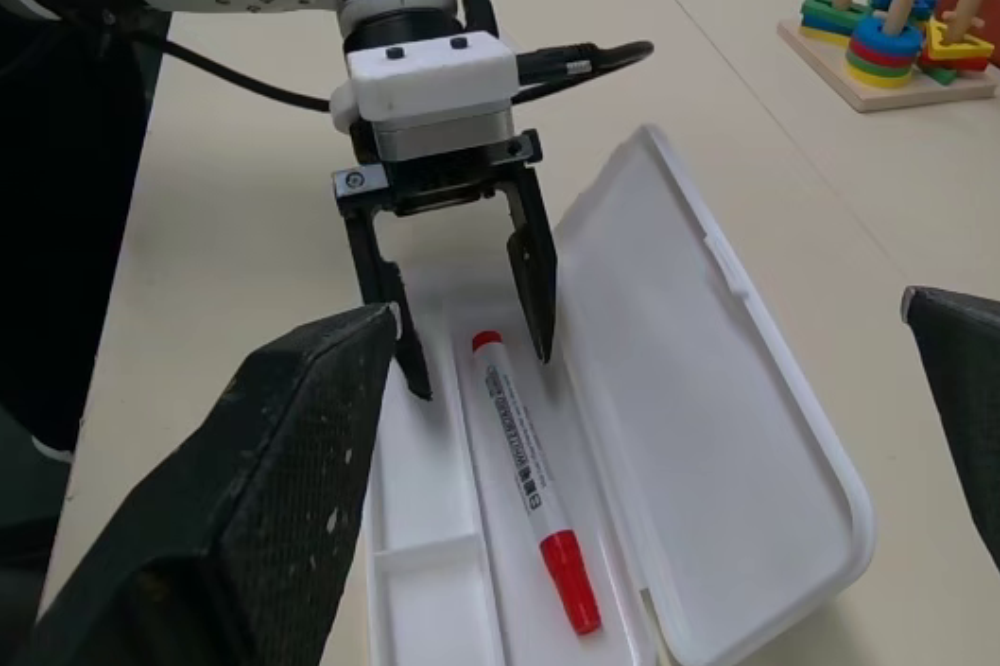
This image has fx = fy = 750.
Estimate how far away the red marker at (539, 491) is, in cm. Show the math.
True size ≈ 12.7 cm
Endpoints: (483, 332), (589, 631)
Size in pixels = sqrt((589 - 483)^2 + (631 - 332)^2) = 317 px
Distance = focal length * true size / size in pixels = 750 * 12.7 / 317 = 30.0 cm
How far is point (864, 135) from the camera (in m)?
0.499
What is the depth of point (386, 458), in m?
0.285
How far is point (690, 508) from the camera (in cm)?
24.5
